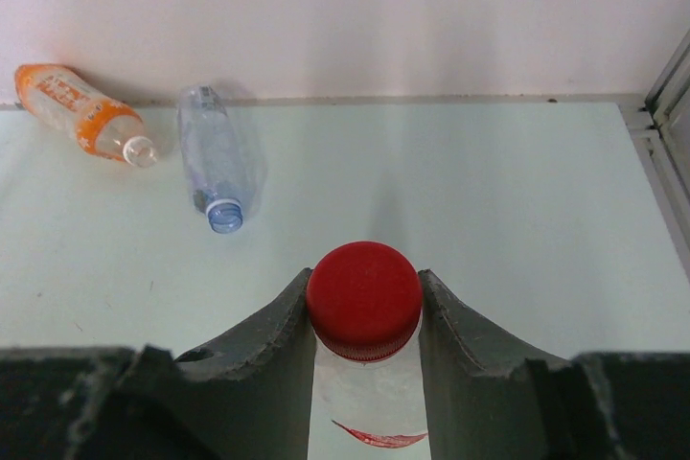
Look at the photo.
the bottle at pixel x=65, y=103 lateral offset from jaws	0.317 m left
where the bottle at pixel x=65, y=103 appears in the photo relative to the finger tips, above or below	above
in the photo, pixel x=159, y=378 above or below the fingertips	below
